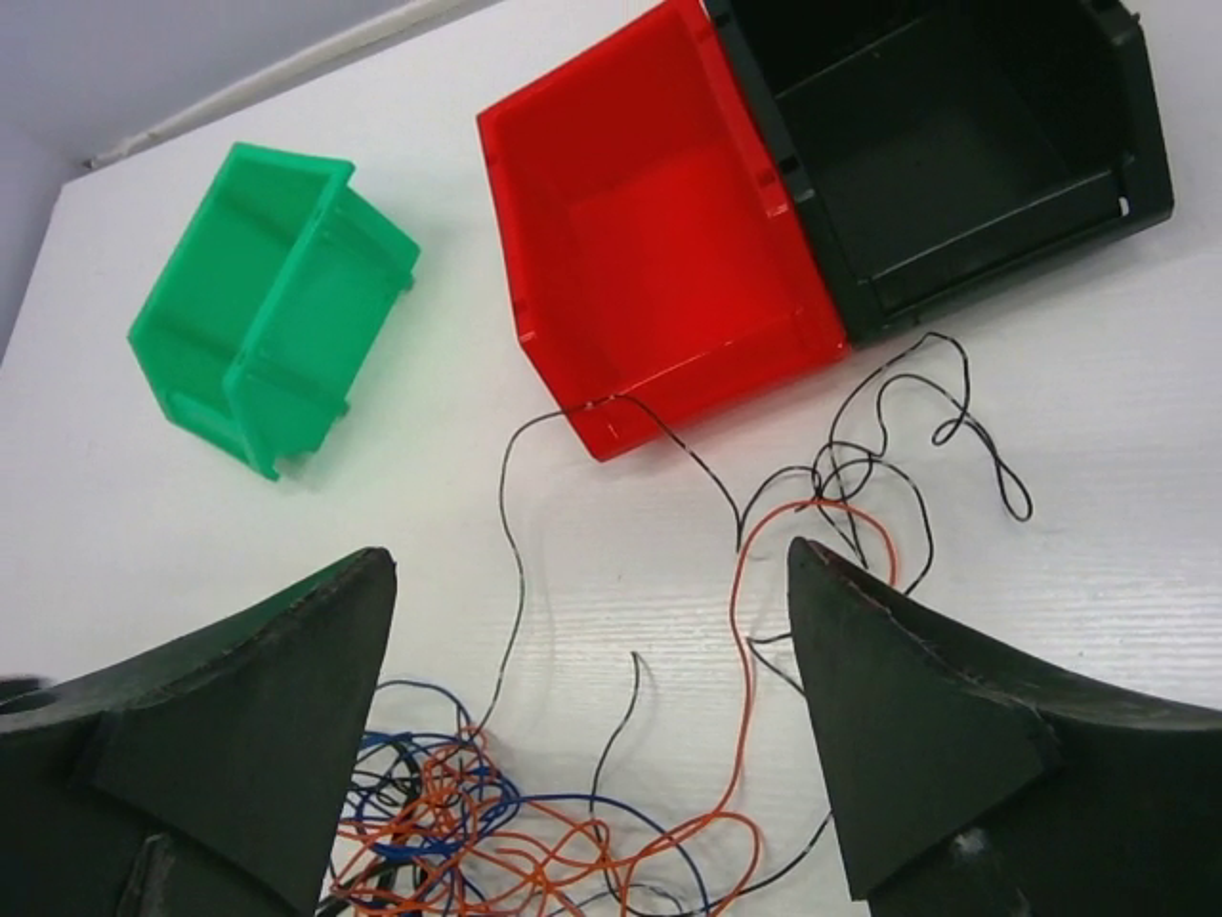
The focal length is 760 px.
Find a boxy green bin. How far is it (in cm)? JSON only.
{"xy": [268, 306], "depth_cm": 40.3}
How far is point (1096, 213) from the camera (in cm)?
27.1
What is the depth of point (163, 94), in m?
0.698
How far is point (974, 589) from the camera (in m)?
0.282
